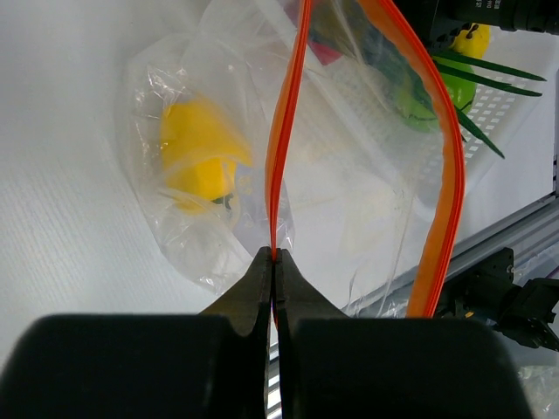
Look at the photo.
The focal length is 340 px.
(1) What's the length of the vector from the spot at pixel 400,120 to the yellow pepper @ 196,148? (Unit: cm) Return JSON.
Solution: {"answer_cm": 24.6}
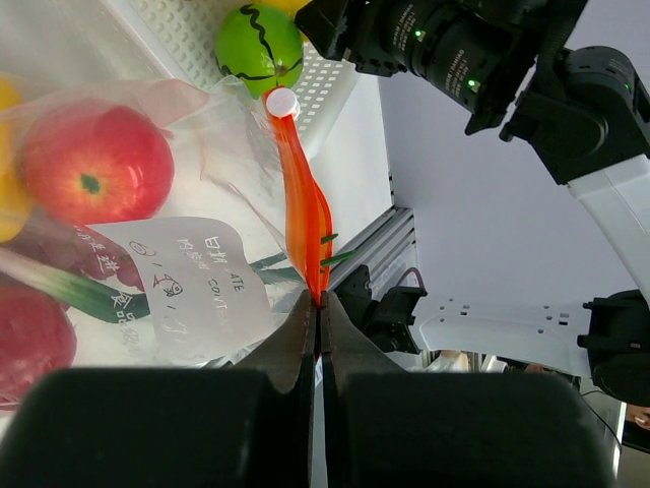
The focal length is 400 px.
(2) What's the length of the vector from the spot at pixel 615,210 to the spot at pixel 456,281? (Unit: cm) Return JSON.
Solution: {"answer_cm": 58.8}
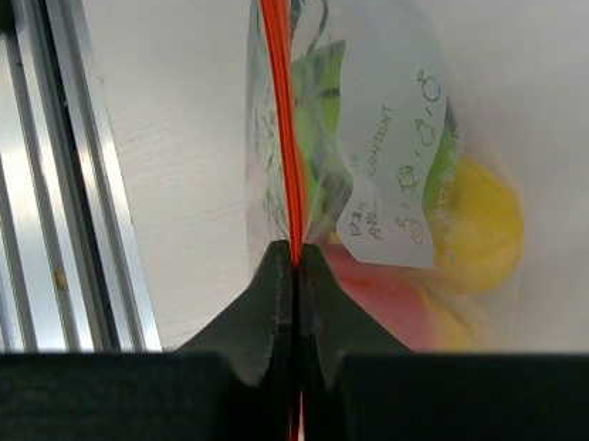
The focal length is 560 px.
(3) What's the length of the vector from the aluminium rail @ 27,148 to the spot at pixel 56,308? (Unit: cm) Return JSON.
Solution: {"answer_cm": 11.4}
